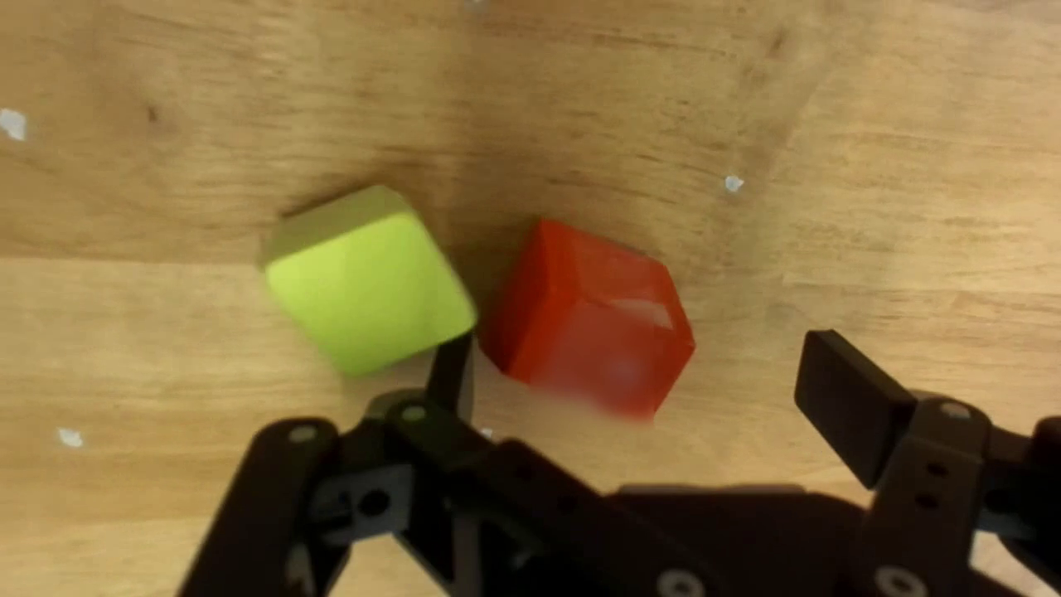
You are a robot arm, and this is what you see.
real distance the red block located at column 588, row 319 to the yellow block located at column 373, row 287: 2 in
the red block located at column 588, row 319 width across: 2 in
